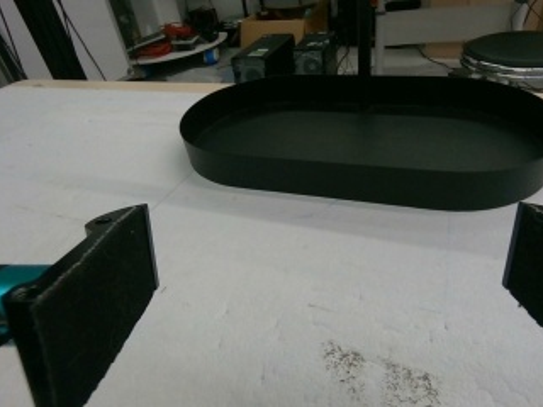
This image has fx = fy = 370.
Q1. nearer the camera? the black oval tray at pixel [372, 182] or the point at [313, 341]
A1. the point at [313, 341]

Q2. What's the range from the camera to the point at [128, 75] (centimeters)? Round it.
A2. 256 cm

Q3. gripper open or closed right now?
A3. Open

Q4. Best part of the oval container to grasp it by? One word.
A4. Rim

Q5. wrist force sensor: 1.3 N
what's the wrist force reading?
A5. 1.3 N

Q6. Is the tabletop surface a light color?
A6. Yes, it's white

